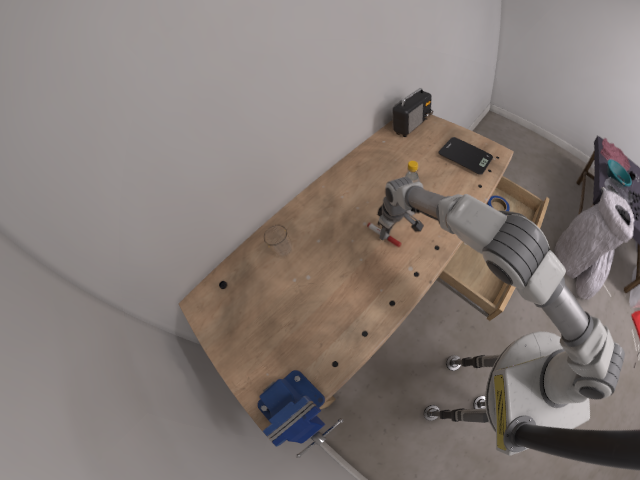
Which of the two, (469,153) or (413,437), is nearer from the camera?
(469,153)

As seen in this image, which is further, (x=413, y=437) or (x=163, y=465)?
(x=413, y=437)

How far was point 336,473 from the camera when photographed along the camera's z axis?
2.927 feet

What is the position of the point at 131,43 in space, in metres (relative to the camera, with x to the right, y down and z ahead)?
(-0.425, -0.443, 0.341)

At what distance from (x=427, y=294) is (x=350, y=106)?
1.229 m

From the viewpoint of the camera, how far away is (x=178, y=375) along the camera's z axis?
715mm

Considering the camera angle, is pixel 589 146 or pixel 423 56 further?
pixel 589 146

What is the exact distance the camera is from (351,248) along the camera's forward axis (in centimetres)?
84.2

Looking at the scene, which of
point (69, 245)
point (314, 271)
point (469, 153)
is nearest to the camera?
point (69, 245)

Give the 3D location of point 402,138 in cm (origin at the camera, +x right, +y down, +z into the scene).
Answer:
(38.8, -47.7, 109.8)

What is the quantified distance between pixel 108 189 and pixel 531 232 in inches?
34.50

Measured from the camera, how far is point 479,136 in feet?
3.334

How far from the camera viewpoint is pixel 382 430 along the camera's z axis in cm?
115.7

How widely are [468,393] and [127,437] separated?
160.7 centimetres

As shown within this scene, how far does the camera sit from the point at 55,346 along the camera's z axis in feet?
1.007

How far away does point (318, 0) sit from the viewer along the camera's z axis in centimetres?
56.5

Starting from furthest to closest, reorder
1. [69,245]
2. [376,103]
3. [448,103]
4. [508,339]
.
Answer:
[448,103] > [508,339] > [376,103] > [69,245]

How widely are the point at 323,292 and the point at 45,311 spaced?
2.610ft

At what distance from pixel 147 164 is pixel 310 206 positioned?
0.605 metres

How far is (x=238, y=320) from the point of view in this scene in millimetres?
784

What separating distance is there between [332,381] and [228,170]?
69.7 centimetres

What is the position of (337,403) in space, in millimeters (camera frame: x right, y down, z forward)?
(104, 970, 1304)

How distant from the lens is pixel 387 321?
2.254ft
